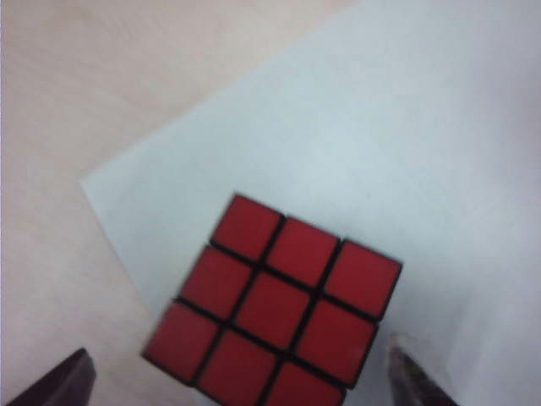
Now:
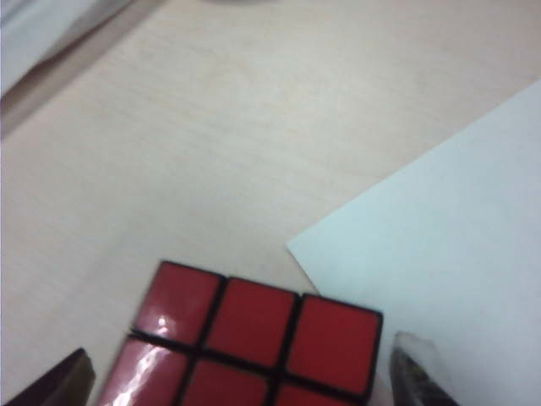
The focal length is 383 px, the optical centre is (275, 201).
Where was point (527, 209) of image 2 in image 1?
[269, 138]
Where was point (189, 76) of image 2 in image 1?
[41, 19]
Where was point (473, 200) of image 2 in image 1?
[234, 130]
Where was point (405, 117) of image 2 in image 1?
[204, 61]
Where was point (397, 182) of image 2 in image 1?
[185, 115]
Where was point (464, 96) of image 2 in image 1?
[252, 43]
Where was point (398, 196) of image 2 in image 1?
[183, 127]
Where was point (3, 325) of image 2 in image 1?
out of view
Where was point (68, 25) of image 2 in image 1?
out of view
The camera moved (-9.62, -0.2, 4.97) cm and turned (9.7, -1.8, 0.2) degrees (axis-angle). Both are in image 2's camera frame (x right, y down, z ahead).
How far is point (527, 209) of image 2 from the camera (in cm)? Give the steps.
In image 1: (269, 138)
Lens distortion: small
Without the rotation = (269, 138) rotated by (-9.7, 1.8, -0.2) degrees = (281, 203)
Disparity in x = 281 - 527 = -246 px
Pixels from centre = 281 - 275 = 6 px
Depth = (focal length * move right - pixels from centre * move ahead) / disparity = (383 * (-9.62) - 6 * 4.97) / (-246) = (-3684.46 - 29.82) / (-246) = -3714.28 / (-246) = 15.1 cm
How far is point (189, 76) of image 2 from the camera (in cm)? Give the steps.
In image 1: (41, 19)
Lens distortion: small
Without the rotation = (41, 19) rotated by (-9.7, 1.8, -0.2) degrees = (70, 96)
Disparity in x = 70 - 189 = -119 px
Pixels from centre = 70 - 275 = -205 px
Depth = (focal length * move right - pixels from centre * move ahead) / disparity = (383 * (-9.62) - (-205) * 4.97) / (-119) = (-3684.46 - (-1018.85)) / (-119) = -2665.61 / (-119) = 22.4 cm
